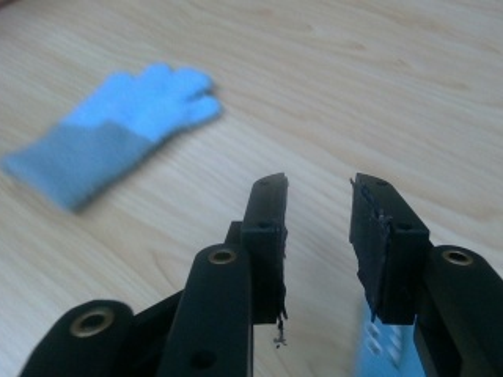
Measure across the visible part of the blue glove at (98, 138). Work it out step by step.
Physical size ≈ 12.8 cm
Edge pixels: (30, 185), (198, 72)
Size in the image = sqrt((198 - 30)^2 + (185 - 72)^2) = 202 px
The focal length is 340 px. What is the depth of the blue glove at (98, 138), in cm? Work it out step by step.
Distance = focal length * physical size / size in the image = 340 * 12.8 / 202 = 21.5 cm
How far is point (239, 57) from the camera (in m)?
0.27
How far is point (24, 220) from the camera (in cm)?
19.3
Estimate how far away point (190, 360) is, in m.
0.05
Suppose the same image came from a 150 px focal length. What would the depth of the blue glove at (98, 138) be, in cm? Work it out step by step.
Distance = focal length * physical size / size in the image = 150 * 12.8 / 202 = 9.5 cm
